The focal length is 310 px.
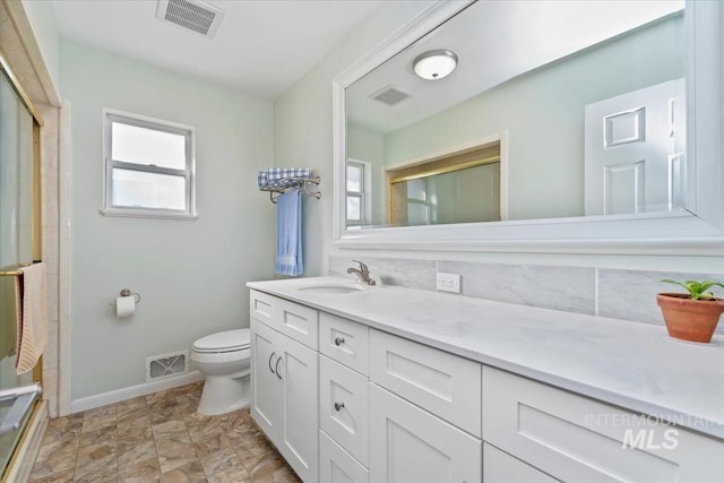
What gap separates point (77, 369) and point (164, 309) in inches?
22.5

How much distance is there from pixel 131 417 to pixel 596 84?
9.33 feet

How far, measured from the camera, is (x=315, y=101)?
7.62 feet

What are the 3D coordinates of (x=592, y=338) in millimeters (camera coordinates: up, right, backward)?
(-231, 547, -747)

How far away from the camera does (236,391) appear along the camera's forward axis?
6.81 ft

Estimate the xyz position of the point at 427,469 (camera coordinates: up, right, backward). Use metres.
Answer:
(-0.58, 0.16, -0.80)

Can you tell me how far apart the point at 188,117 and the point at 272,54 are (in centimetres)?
83

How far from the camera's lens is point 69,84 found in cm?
198

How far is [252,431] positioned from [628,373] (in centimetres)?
188

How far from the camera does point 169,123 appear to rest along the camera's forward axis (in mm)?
2338

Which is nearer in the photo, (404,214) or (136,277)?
(404,214)

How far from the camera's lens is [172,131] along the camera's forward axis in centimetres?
240

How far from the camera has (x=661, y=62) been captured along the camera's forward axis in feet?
2.85

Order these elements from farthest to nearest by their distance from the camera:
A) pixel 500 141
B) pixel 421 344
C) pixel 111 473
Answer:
pixel 111 473, pixel 500 141, pixel 421 344

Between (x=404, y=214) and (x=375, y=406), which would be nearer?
(x=375, y=406)

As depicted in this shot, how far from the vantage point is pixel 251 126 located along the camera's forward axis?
8.98 feet

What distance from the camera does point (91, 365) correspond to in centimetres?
204

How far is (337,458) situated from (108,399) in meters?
1.90

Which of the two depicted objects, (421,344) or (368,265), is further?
(368,265)

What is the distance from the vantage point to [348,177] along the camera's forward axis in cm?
198

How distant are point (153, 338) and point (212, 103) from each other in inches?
73.2

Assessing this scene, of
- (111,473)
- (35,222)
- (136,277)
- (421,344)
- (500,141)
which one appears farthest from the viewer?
(136,277)

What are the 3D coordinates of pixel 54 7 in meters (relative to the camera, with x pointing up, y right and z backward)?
(1.27, -1.67, -1.71)
